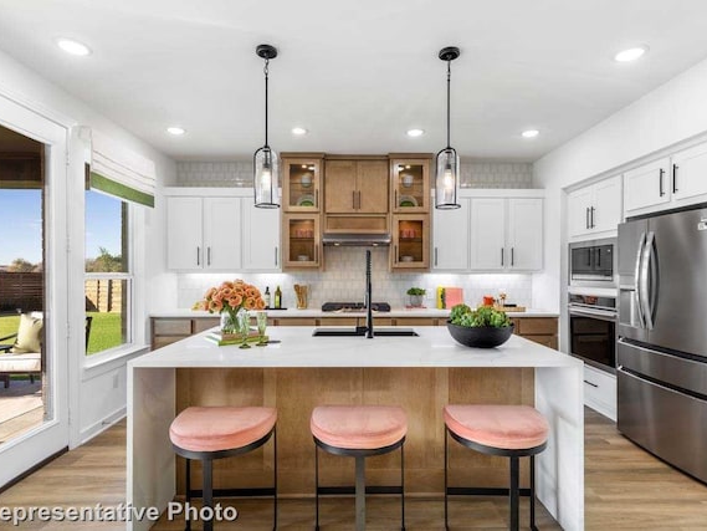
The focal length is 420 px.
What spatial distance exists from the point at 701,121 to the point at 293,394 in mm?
3002

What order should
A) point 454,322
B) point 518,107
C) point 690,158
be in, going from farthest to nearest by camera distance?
point 518,107 → point 690,158 → point 454,322

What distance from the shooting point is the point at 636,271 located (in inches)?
116

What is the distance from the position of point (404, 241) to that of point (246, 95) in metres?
2.35

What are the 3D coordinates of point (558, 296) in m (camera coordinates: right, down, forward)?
(2.20, 0.33, 4.43)

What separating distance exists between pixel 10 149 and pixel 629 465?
456 centimetres

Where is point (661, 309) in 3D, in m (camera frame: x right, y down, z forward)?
(2.09, 0.29, 2.79)

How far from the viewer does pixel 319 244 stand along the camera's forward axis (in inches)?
187

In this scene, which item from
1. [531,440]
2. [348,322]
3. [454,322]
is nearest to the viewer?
[531,440]

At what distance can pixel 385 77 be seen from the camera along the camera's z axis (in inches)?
113

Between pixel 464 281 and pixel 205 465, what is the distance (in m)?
3.89

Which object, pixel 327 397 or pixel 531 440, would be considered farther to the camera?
pixel 327 397

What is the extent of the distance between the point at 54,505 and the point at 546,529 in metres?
2.65

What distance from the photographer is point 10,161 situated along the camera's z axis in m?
2.71

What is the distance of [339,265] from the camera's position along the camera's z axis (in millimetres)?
5071

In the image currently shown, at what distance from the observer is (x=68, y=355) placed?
10.2 feet

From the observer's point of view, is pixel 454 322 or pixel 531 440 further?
pixel 454 322

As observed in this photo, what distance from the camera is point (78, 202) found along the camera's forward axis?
3.24m

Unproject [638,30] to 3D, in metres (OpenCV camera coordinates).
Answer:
(1.57, -1.29, 2.27)

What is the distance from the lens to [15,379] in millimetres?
2700

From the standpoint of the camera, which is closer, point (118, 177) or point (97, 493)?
point (97, 493)

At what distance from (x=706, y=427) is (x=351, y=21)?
3130 mm

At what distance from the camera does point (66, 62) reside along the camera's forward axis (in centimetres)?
271
